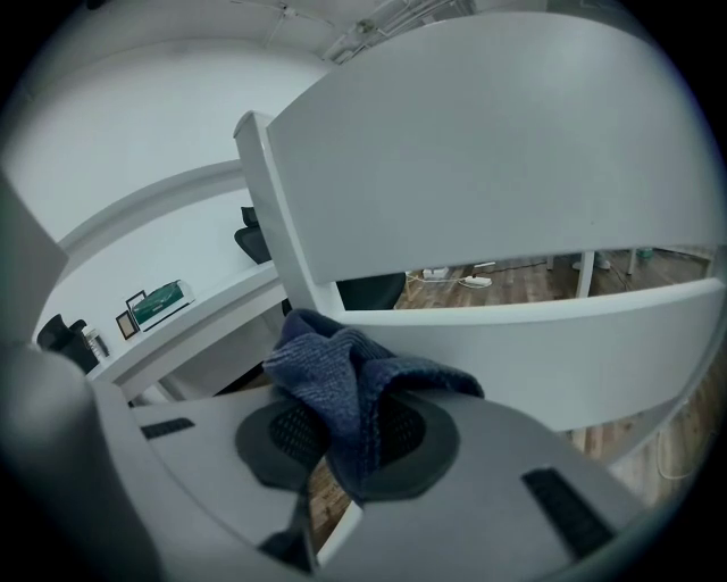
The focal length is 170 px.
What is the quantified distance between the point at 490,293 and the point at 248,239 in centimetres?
170.2

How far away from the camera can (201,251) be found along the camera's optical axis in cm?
88.0

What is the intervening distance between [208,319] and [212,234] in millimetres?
1068

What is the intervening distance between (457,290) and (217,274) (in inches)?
72.11

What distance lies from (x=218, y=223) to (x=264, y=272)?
108.3cm

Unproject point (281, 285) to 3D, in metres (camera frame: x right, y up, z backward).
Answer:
(-0.146, 0.011, -0.323)

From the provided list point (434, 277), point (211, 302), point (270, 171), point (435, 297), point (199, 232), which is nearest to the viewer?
point (270, 171)

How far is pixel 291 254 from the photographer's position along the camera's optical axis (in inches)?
4.14

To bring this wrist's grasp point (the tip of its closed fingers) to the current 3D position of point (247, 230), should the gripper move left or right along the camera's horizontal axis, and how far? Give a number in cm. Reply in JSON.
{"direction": "left", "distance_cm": 61.7}

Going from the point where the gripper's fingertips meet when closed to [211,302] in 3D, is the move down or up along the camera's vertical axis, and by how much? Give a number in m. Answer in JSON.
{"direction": "up", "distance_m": 0.035}

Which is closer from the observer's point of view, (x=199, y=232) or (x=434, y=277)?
(x=199, y=232)

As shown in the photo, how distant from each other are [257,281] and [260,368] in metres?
1.230

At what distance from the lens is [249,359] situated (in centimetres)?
112.9

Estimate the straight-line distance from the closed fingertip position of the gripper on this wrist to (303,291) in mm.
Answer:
60

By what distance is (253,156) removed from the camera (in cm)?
9.5

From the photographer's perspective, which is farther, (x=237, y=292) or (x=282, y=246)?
(x=237, y=292)

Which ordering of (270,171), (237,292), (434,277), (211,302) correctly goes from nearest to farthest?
(270,171)
(211,302)
(237,292)
(434,277)

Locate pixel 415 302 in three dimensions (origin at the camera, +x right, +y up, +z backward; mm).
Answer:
(509, -97, -1424)

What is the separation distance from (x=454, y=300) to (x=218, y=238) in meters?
1.771

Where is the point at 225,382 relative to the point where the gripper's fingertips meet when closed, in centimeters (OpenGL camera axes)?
(-94.5, -61.4, -89.3)

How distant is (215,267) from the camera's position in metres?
0.948

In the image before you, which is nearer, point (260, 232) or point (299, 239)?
point (299, 239)

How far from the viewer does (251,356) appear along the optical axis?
1141 mm

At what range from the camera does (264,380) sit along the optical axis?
1.114 meters

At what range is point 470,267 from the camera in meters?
1.612

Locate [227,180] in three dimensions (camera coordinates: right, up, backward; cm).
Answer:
(-90.1, 78.7, -92.4)

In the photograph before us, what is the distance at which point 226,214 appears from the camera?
3.151 feet
